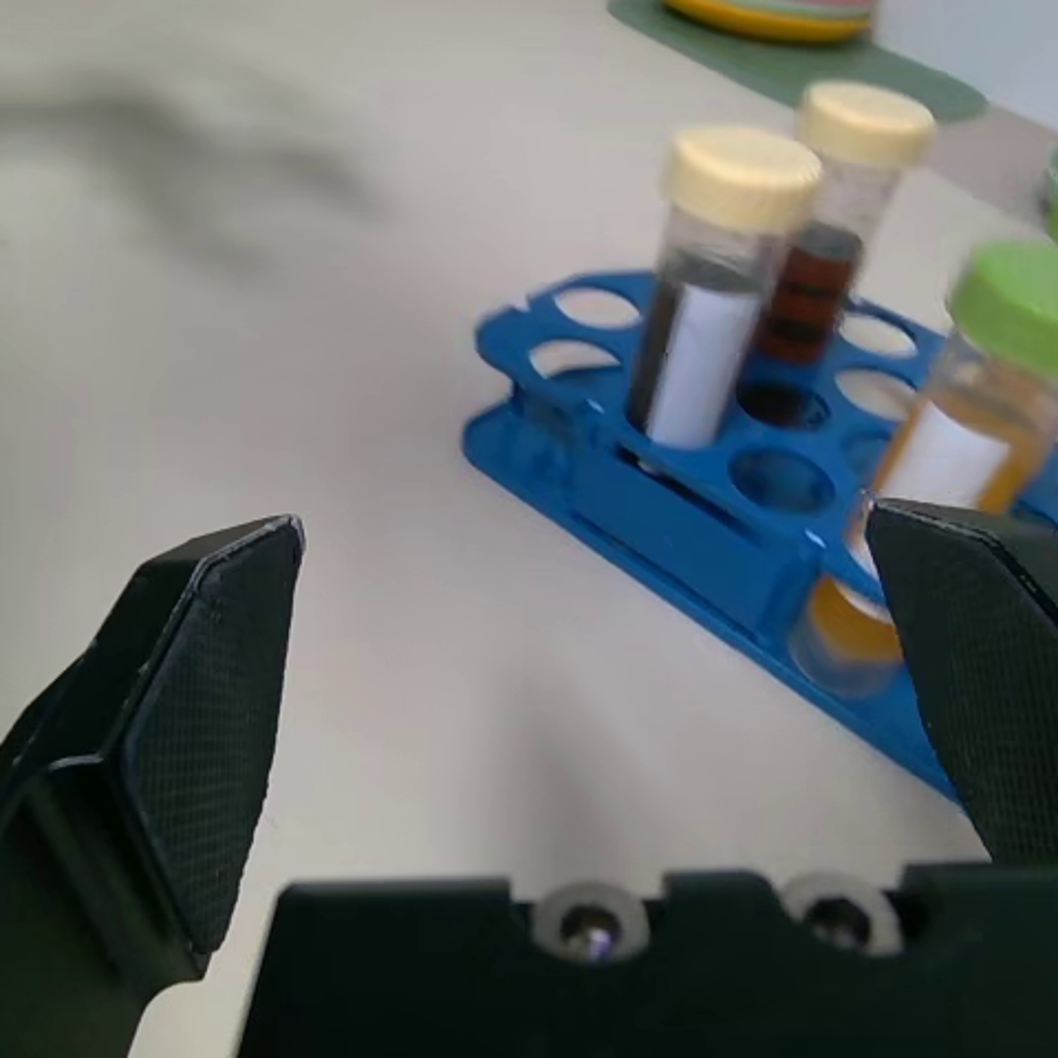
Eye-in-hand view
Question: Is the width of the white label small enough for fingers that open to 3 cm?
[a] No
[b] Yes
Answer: [b] Yes

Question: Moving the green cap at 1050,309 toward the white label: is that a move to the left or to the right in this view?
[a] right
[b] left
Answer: [b] left

